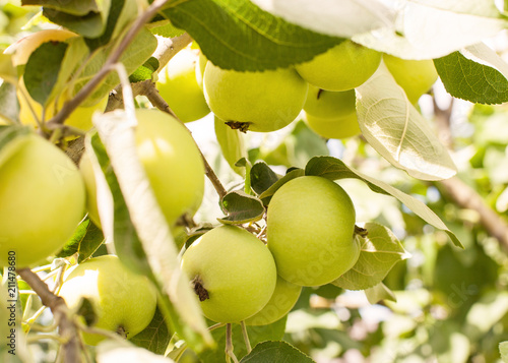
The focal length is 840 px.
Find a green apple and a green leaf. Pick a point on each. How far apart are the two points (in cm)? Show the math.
Green apple: pixel (163, 166), depth ≈ 36.8 cm
Green leaf: pixel (151, 230), depth ≈ 34.1 cm
Offset in the image plane ≈ 2.6 cm
Depth offset = 36.8 - 34.1 = 2.7 cm
Total distance = sqrt(offset in the image plane^2 + depth offset^2) = sqrt(2.6^2 + 2.7^2) = 3.7 cm
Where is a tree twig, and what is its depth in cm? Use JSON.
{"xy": [57, 313], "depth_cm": 39.8}
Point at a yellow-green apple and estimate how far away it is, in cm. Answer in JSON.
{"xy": [312, 231], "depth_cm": 51.5}
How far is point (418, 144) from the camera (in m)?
0.548
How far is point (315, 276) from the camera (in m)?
0.523
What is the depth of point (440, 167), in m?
0.531
